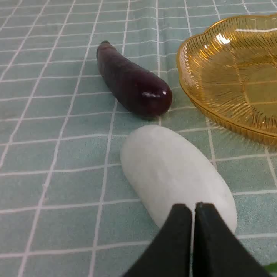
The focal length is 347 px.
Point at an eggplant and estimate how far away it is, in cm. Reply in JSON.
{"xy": [132, 81], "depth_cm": 32.7}
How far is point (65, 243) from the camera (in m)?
0.25
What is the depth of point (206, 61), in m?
0.41
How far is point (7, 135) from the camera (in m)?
0.34
